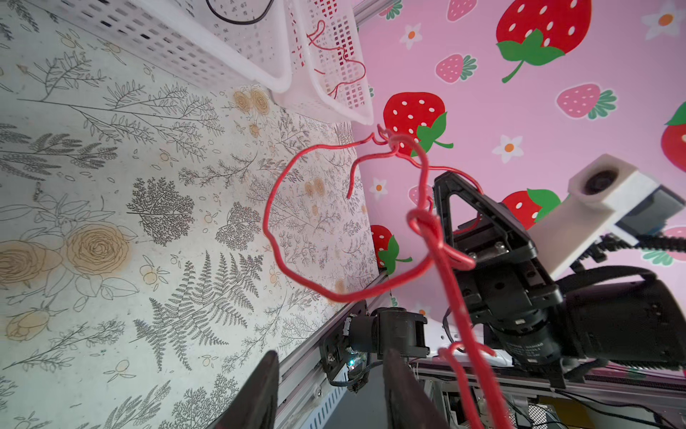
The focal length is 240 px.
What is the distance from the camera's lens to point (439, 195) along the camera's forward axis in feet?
0.632

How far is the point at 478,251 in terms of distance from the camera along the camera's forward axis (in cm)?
20.1

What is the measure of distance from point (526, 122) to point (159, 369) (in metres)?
0.779

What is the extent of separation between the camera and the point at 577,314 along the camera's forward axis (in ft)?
0.666

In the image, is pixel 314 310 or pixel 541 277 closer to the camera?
pixel 541 277

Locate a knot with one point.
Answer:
[422, 222]

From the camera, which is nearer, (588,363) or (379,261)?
(588,363)

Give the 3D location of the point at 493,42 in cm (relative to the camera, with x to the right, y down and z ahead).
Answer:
(38.8, -41.1, 57.7)

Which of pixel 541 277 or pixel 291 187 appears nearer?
pixel 541 277

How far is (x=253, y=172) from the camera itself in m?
0.349

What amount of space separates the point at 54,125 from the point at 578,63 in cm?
83.8

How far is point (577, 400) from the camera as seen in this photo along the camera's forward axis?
1.764ft

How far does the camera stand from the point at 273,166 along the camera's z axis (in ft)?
1.272

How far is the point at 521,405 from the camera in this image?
60.4 centimetres

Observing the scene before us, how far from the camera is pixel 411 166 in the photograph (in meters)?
0.699

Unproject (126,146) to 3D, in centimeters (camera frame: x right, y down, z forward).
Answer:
(-18.9, -6.8, 22.1)

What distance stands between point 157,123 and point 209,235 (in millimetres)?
119

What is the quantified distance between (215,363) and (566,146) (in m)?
0.759
